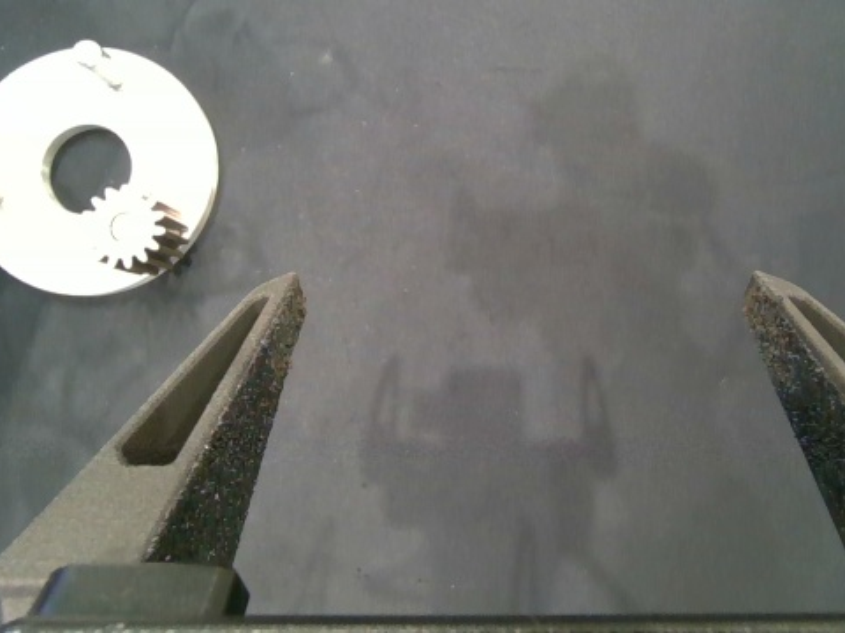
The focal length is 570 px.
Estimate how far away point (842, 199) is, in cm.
31.4
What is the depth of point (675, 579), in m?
0.30
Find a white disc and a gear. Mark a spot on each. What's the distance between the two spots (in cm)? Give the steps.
White disc: at (58, 99), depth ~ 31.2 cm
Gear: at (139, 229), depth ~ 29.2 cm
Offset in the image plane ~ 9.5 cm
Depth offset = 31.2 - 29.2 = 2.0 cm
Distance = sqrt(offset in the image plane**2 + depth offset**2) = sqrt(9.5**2 + 2.0**2) = 9.7 cm
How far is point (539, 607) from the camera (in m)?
0.30
